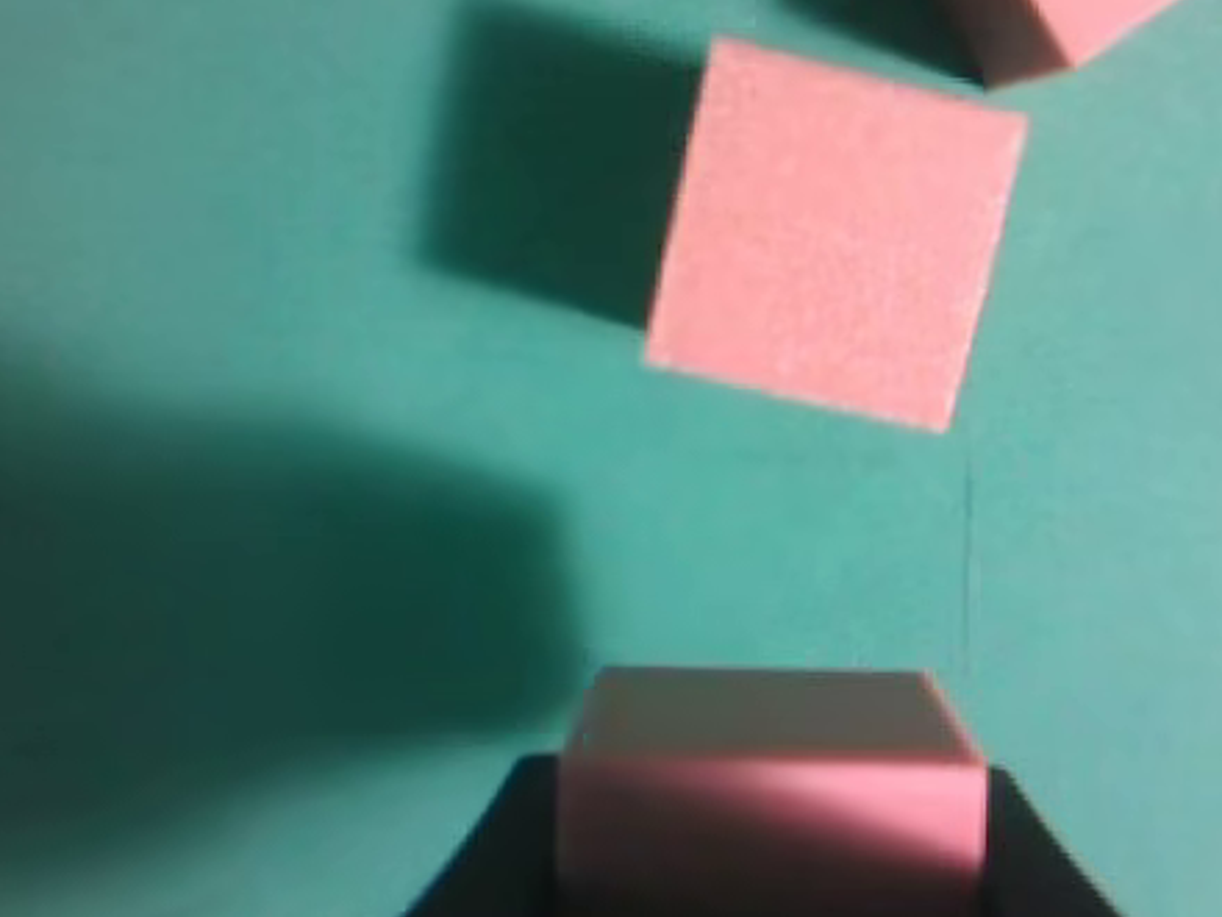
- Set the gripper width for the pink cube at (845, 193): how wide is it?
Options: 3.0 cm | 5.7 cm
- 3.0 cm
- What's the range from the camera to the pink cube at (845, 193)?
Options: 12.8 cm | 6.8 cm | 24.1 cm
- 12.8 cm
